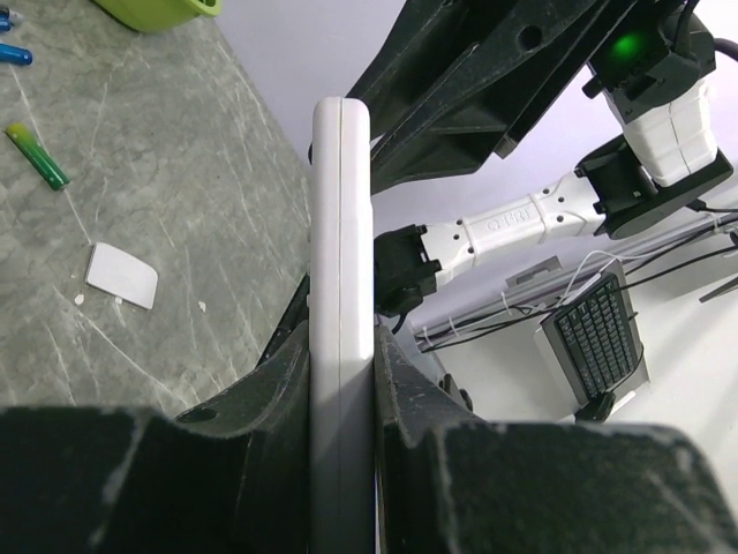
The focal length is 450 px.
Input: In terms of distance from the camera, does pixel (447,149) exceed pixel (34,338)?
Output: No.
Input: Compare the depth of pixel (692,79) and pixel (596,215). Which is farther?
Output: Pixel (596,215).
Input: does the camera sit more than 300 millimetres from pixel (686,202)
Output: Yes.
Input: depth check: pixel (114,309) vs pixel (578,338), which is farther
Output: Pixel (578,338).
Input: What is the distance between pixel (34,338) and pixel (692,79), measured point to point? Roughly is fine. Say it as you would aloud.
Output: Four hundred four millimetres.
